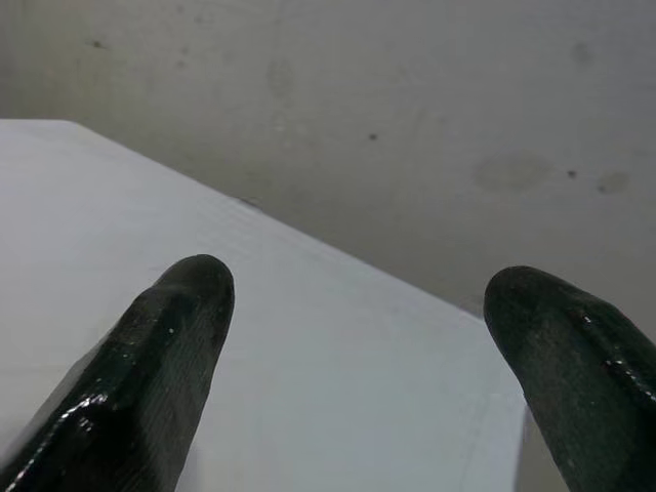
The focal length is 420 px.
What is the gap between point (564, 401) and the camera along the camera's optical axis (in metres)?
0.075

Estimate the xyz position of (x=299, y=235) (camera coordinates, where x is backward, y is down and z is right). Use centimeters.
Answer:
(-49.2, -1.0, -3.9)

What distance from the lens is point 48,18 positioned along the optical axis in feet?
2.694

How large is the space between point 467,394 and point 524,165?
30.8cm

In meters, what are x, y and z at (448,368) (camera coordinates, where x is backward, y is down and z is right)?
(-0.338, 0.101, 0.093)

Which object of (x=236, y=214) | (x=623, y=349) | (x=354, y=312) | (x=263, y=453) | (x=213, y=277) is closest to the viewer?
(x=623, y=349)

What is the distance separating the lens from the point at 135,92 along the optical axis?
0.803 m

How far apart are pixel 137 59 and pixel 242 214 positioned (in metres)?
0.491

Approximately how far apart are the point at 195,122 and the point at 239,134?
96 mm

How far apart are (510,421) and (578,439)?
26.3cm

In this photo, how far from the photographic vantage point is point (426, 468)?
24.8 cm

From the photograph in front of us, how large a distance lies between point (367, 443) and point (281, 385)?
66 millimetres

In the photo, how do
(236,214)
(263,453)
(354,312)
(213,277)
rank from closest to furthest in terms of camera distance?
(213,277)
(263,453)
(354,312)
(236,214)

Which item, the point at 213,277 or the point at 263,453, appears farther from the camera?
the point at 263,453

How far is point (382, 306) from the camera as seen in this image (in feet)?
1.305

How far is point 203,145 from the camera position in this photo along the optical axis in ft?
2.616

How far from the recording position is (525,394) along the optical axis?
8.9cm

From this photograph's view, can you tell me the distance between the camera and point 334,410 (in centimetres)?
27.0

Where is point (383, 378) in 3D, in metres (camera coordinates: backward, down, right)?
(-0.310, 0.100, 0.038)

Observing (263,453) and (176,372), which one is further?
(263,453)

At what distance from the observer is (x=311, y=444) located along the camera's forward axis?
0.243 metres

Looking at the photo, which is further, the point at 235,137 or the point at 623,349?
the point at 235,137

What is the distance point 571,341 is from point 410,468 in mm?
210
